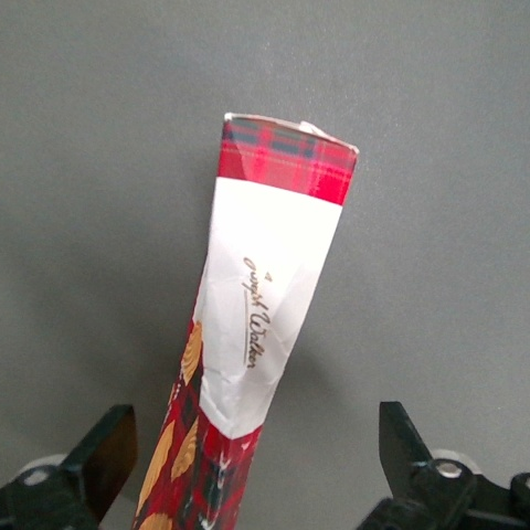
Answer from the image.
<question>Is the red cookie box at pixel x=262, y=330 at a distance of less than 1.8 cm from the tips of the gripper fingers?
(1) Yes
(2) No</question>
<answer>(2)</answer>
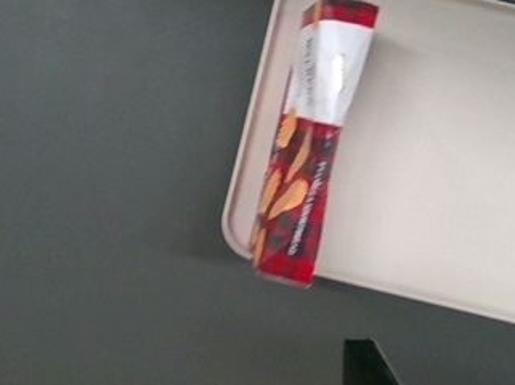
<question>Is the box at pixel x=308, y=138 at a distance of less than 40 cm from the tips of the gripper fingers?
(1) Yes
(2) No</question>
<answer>(1)</answer>
